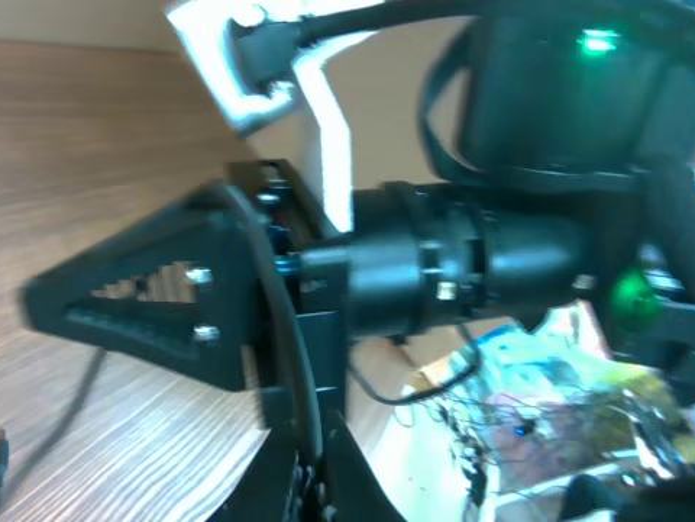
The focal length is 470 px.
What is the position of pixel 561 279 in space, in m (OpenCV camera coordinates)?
(0.077, 0.007, 0.175)

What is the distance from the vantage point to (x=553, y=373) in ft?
7.968

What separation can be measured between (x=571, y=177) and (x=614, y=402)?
2.532 meters

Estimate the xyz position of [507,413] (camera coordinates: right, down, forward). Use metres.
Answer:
(0.846, 0.813, 2.544)

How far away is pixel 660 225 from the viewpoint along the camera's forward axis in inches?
6.34

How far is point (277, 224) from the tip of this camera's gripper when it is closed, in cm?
6.7

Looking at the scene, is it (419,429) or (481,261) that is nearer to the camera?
(481,261)

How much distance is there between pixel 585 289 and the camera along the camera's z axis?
182 mm

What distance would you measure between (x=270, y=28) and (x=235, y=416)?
1.741 feet

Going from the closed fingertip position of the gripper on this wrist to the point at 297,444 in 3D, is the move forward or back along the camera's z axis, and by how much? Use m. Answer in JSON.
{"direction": "back", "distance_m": 0.019}

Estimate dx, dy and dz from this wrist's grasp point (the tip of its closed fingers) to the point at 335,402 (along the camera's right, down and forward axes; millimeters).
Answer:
(3, 9, 49)

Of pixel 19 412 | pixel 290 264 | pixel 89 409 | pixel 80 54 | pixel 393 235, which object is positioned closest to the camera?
pixel 290 264

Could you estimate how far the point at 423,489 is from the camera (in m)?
2.097

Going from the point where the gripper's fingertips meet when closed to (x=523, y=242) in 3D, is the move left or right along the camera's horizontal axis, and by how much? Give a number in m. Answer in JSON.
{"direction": "right", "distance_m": 0.069}

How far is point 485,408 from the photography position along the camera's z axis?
8.543 ft

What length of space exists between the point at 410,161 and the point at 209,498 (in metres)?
0.600

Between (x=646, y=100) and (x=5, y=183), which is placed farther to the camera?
(x=5, y=183)

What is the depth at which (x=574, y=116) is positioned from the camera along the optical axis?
146 millimetres

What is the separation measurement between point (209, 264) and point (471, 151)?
0.309 feet

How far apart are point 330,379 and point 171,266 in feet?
0.225

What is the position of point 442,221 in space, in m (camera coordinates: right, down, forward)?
(0.032, -0.014, 0.165)

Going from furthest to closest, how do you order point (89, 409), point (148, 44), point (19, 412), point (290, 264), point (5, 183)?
point (148, 44) → point (5, 183) → point (89, 409) → point (19, 412) → point (290, 264)

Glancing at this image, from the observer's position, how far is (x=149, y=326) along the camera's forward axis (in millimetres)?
160

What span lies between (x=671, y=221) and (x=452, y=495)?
7.812ft

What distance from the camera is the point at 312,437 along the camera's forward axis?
79mm

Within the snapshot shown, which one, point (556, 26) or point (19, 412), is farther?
point (19, 412)

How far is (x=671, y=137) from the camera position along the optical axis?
6.09 inches
